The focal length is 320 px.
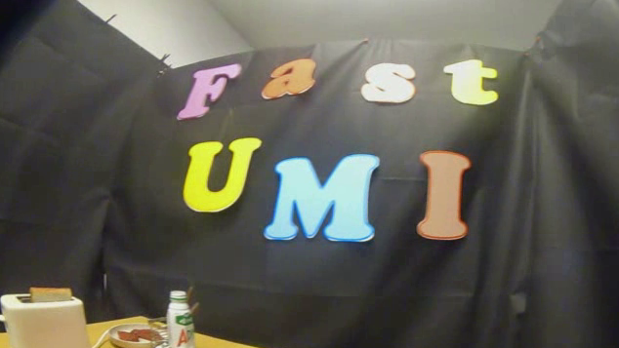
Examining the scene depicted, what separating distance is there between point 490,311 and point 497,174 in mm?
345

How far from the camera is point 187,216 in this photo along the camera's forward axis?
856 mm

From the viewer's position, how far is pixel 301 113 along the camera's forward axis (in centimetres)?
84.1

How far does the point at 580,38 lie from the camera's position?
0.425 metres

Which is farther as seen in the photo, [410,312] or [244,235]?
[244,235]

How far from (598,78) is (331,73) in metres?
0.658

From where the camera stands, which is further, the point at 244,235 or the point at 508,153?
the point at 244,235

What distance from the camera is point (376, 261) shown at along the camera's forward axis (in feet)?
2.074

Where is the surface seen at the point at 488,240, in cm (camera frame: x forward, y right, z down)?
(57.3, 36.8, 14.8)

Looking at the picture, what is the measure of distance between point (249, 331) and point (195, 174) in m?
0.514

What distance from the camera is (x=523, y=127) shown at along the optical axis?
609 millimetres

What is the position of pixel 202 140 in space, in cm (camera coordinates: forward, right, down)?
(93.6, -32.8, -13.0)

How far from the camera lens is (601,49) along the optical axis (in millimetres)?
403

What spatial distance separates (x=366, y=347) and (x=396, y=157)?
48.9cm

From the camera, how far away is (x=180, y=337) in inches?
17.65

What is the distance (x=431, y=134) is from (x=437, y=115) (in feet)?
0.201

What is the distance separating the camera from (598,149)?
408 millimetres

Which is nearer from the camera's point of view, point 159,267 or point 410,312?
point 410,312

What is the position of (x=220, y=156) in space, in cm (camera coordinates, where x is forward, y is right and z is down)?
(89.6, -25.7, -6.8)

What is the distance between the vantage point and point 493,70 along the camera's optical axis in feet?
2.295

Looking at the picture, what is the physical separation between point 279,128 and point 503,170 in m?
0.562
